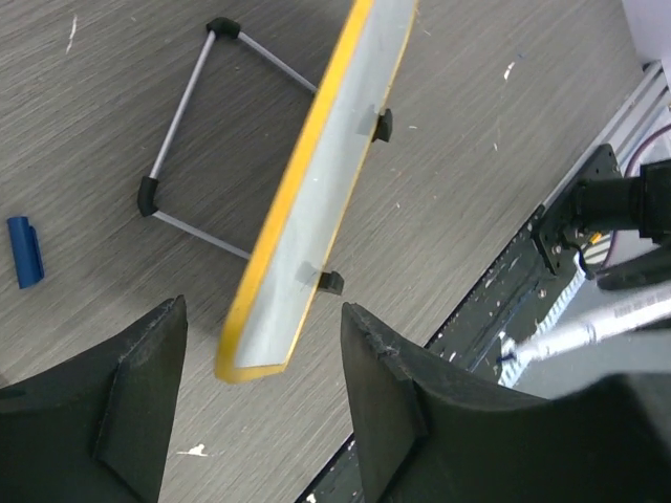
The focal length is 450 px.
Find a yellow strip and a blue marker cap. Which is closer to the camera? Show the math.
Yellow strip: at (228, 372), depth ≈ 14.6 cm
Blue marker cap: at (23, 238), depth ≈ 26.4 cm
Compare the depths: 14.6 < 26.4
Closer: yellow strip
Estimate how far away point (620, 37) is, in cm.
61.4
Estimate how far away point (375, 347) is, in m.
0.101
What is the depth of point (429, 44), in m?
0.434
